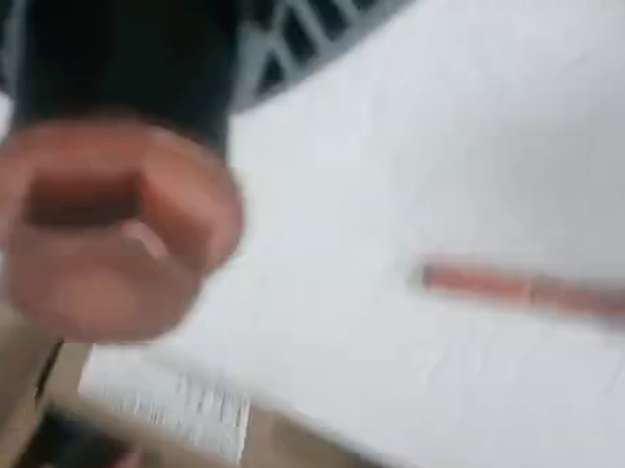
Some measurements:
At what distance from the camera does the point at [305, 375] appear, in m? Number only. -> 0.303
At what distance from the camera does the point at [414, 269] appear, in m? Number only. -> 0.326
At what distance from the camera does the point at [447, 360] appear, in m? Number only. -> 0.305
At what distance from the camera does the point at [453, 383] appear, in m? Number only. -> 0.300
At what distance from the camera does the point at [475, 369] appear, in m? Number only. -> 0.303
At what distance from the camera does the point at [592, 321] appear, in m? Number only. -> 0.310
